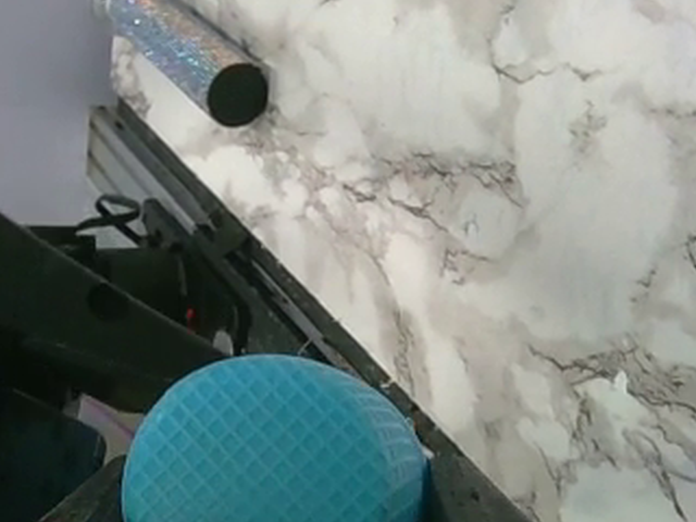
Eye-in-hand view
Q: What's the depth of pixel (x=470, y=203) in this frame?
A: About 13.7 inches.
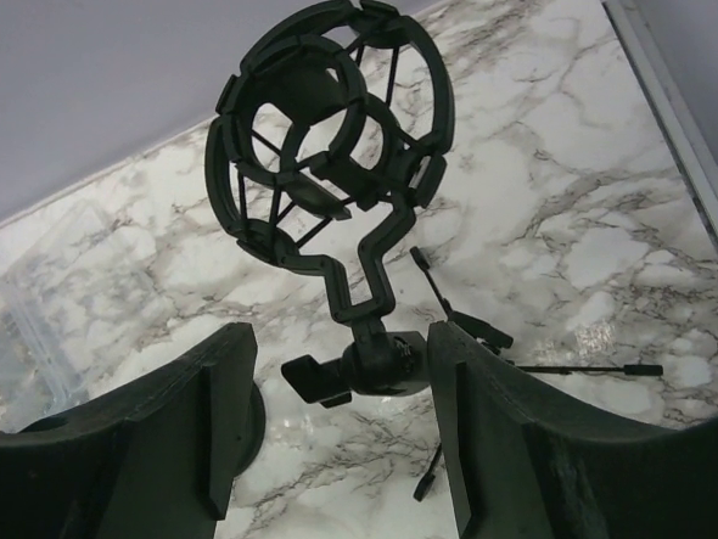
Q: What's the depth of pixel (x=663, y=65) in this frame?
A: About 14.6 inches.
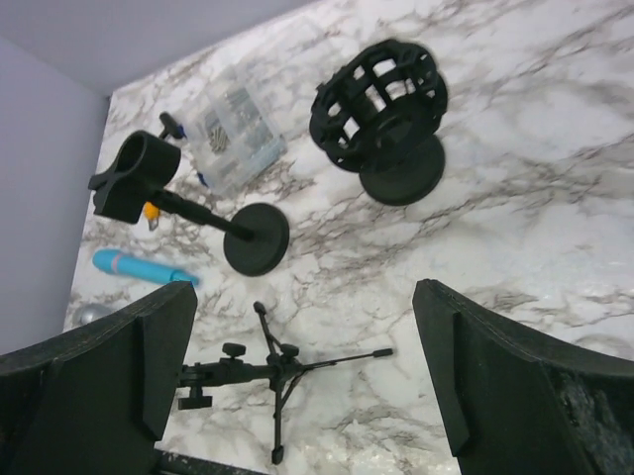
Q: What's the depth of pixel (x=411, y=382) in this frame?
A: About 16.6 inches.
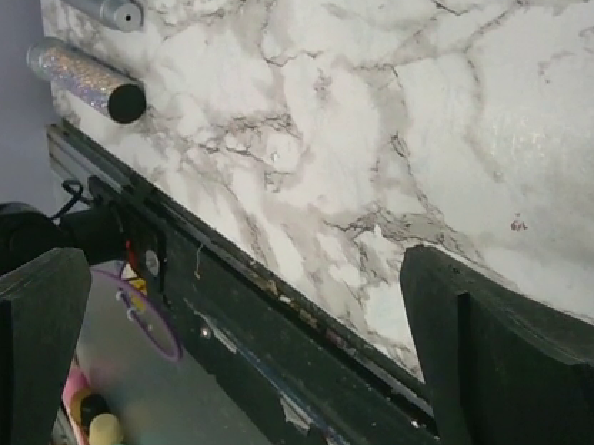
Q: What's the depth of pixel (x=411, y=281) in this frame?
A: About 5.6 inches.
